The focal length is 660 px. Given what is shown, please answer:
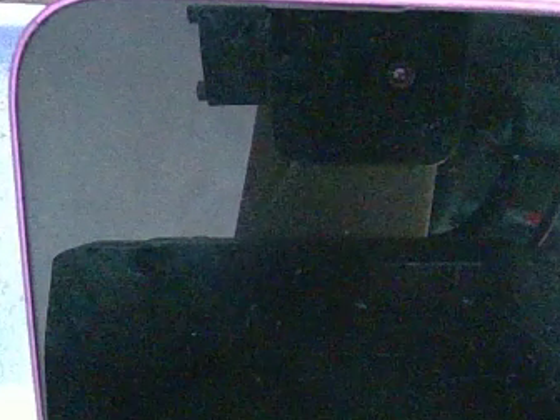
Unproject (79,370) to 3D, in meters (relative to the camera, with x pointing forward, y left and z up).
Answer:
(0.080, 0.025, -0.020)

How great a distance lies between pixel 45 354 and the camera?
0.079 m

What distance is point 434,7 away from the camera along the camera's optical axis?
7.3cm

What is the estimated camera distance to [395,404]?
3.16 inches

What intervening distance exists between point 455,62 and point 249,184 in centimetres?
2.7

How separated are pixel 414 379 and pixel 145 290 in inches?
1.37

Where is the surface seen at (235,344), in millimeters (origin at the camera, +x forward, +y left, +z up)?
(80, 5, -17)

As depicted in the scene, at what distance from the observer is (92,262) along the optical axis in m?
0.078

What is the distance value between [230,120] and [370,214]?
0.020 m

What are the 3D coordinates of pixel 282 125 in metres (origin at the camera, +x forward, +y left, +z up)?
(0.077, 0.000, 0.010)

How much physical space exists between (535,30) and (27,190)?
0.059m

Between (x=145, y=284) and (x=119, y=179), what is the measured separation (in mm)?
13

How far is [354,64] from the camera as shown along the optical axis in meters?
0.075

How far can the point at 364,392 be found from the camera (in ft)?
0.263

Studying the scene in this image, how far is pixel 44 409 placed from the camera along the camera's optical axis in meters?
0.081

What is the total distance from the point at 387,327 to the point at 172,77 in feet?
0.127

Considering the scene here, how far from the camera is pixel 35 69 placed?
0.239ft

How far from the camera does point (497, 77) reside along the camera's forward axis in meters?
0.073
